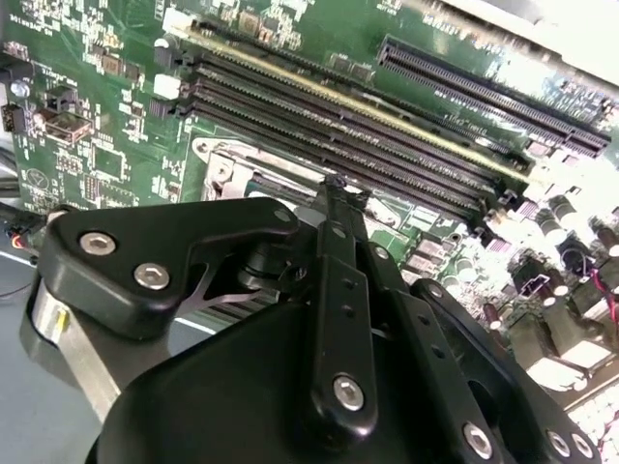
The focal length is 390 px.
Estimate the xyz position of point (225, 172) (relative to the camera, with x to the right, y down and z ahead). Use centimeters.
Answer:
(-3.7, -2.6, 17.4)

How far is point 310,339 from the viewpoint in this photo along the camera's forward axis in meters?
0.073

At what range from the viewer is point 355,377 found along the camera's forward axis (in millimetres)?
65

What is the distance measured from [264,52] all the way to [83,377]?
0.386 ft

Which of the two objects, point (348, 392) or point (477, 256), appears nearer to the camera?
point (348, 392)

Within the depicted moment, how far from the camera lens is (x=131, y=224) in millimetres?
80

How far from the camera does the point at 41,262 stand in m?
0.071

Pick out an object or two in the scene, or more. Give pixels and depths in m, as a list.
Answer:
- cover (217, 164): 0.173 m

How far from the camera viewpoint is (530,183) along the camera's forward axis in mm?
145

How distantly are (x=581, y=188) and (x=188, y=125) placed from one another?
0.171 metres

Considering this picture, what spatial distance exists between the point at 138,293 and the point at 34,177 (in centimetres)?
18.7

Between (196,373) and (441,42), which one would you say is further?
(441,42)

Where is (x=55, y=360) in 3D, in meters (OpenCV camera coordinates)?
(-0.052, 0.027, 0.078)

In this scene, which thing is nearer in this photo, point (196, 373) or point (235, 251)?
point (196, 373)

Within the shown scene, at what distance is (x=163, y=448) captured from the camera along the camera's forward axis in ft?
0.163

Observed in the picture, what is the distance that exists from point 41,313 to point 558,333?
20.8 centimetres

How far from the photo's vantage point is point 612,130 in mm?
143

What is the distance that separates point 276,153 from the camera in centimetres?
17.2
